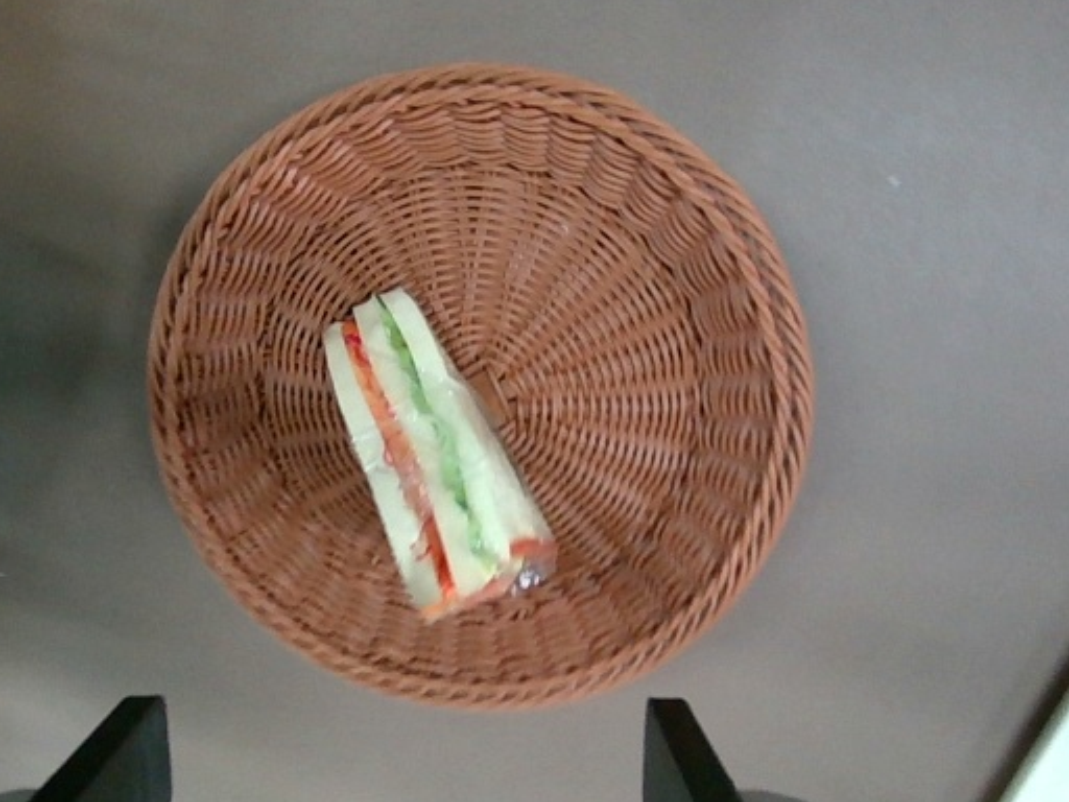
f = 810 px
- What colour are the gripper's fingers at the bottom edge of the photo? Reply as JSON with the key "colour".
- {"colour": "black"}
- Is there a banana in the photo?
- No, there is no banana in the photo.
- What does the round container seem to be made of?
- Woven wicker or rattan
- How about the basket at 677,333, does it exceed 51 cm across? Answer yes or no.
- No.
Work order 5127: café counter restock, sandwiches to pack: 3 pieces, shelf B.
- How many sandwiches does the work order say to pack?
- 3 pieces
